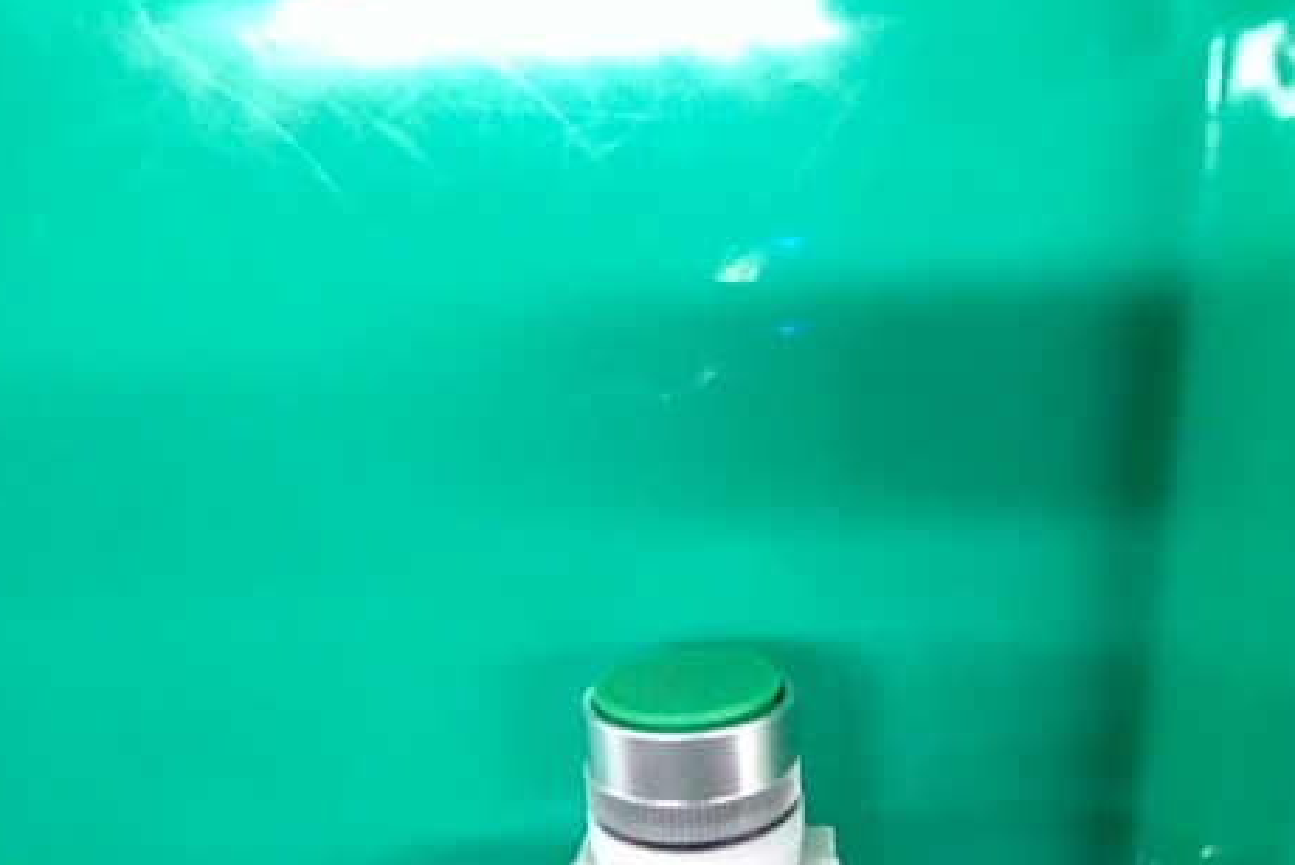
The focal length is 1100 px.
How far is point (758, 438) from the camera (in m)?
0.148
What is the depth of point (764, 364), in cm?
14.4
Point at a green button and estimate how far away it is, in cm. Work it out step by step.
Position in the image: (679, 688)
Endpoints: (595, 690), (784, 690)
Size in the image = 784 - 595 = 189 px
Physical size ≈ 2.4 cm
Depth = focal length · physical size / size in the image = 1100 · 2.4 / 189 = 14.0 cm
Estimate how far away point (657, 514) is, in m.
0.152
